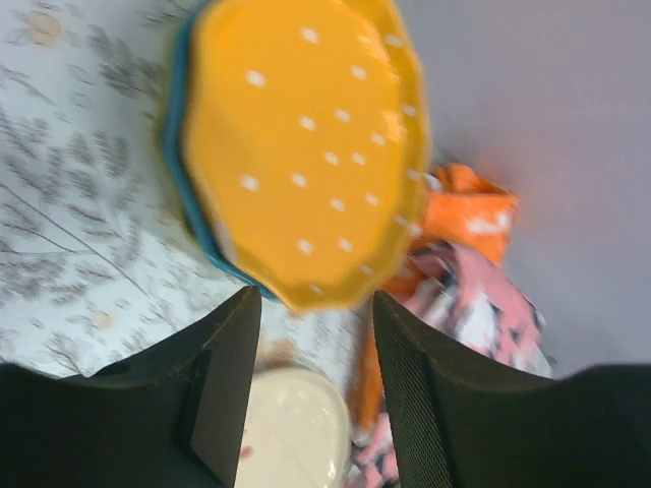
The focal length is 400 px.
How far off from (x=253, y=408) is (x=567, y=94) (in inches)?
13.25

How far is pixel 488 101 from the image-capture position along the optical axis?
0.348 m

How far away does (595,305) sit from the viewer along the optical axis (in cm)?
59.7

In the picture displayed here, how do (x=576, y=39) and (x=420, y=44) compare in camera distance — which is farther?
(x=420, y=44)

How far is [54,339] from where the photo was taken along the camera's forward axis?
19.8 cm

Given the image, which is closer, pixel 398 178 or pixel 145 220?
pixel 145 220

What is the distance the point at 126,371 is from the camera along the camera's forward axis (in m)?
0.071

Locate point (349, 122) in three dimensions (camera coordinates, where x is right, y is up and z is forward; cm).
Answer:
(2.0, 7.8, 24.7)

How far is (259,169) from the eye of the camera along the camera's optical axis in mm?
202

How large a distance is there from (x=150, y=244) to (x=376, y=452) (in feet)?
0.937

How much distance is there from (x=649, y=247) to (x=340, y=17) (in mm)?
416

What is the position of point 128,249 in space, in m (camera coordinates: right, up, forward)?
(-0.102, -0.001, 0.214)

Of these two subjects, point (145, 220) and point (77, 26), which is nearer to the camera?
point (77, 26)

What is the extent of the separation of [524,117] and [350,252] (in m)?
0.214

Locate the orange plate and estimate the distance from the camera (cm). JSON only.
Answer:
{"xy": [305, 154], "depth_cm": 22.5}

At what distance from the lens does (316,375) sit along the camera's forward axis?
1.070ft

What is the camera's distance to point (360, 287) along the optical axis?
26.0 cm

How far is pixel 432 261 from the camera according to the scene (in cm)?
32.3
